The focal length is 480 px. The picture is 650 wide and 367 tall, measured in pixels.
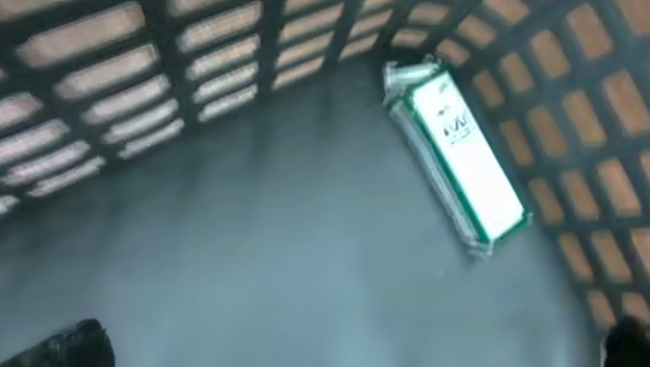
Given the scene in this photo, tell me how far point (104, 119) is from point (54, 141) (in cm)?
1.8

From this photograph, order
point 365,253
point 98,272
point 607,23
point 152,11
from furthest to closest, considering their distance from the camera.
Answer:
point 365,253
point 98,272
point 607,23
point 152,11

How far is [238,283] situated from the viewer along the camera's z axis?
23.6cm

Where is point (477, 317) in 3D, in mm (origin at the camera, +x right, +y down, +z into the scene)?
(83, 72, 257)

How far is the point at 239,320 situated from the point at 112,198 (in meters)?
0.08

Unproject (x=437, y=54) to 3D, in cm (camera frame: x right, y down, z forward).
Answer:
(5.9, -6.8, 24.8)

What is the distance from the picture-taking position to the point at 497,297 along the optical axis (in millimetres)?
260

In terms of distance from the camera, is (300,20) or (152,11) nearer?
(152,11)

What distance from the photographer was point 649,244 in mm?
210

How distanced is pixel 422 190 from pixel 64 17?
0.616 ft

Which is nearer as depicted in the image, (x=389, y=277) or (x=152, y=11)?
(x=152, y=11)

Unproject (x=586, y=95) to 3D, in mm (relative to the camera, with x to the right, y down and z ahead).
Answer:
(114, -38, 200)

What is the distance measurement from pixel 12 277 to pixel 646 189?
27.7cm

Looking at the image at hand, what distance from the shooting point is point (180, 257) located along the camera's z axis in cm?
23.2

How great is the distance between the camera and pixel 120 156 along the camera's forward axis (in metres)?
0.22

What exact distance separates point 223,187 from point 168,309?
0.06 m

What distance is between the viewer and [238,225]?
0.783ft

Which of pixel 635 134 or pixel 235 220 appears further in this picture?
pixel 235 220

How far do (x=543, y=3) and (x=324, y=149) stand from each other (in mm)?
122

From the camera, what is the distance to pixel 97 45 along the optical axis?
0.426 feet

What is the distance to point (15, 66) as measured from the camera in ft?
0.40

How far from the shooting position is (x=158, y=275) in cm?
22.9

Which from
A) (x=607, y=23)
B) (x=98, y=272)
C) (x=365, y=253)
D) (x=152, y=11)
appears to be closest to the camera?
(x=152, y=11)
